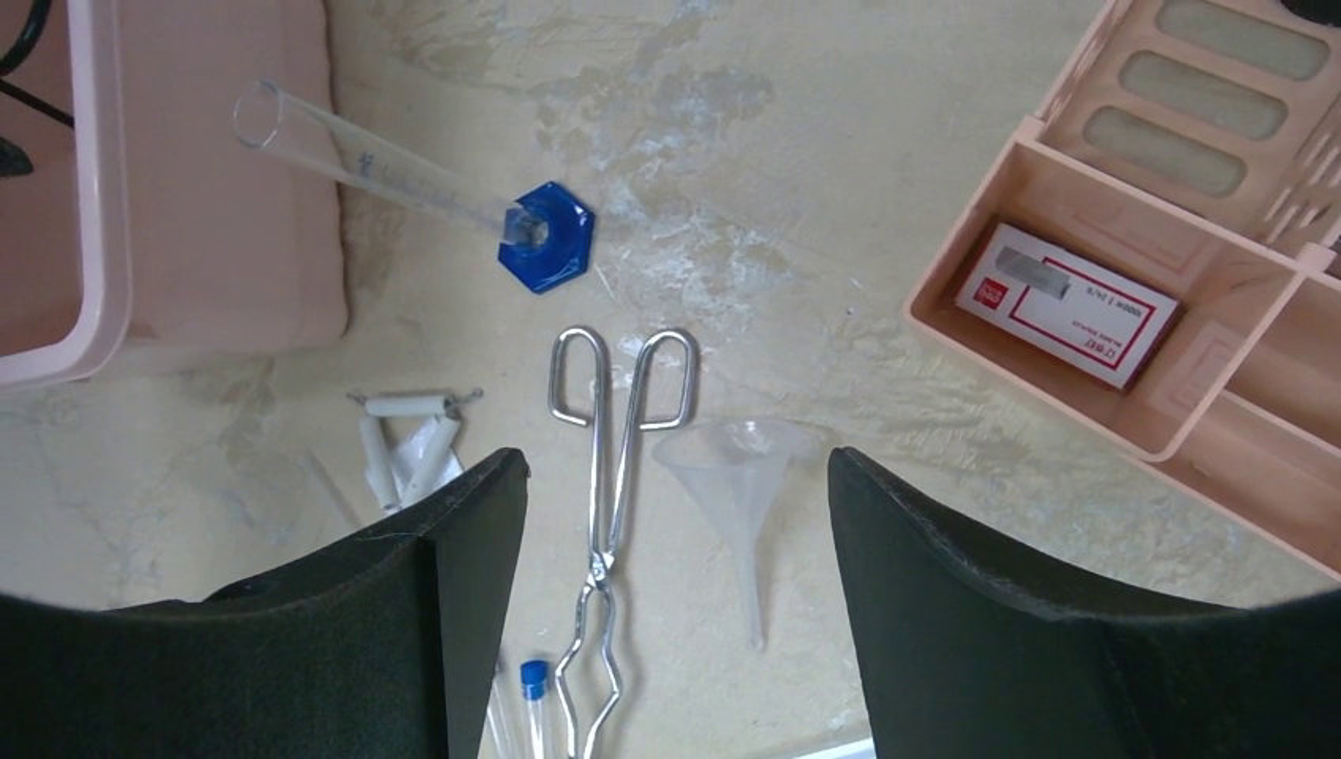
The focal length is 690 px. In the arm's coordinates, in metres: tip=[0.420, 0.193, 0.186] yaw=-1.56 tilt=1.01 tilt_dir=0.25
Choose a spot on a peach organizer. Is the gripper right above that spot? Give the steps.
Peach organizer: at (1166, 169)
Where the gripper would land: (812, 451)
Offset right in the image ~ 0.138 m
Offset up in the image ~ 0.109 m
Image right, in the arm's axes = (cos(yaw), sin(yaw)) = (cos(-1.56), sin(-1.56)) = (0.011, -1.000)
Image up, in the arm's axes = (-sin(yaw), cos(yaw)) = (1.000, 0.011)
Move = offset right * image right + offset up * image up = 0.138 * (0.011, -1.000) + 0.109 * (1.000, 0.011) = (0.111, -0.137) m
Goal = tip + move = (0.420, 0.193) + (0.111, -0.137) = (0.531, 0.056) m
Distance to move = sqrt(0.111**2 + (-0.137)**2) = 0.176 m
Lined up (within 0.02 m)? 0.176 >= 0.02, so no
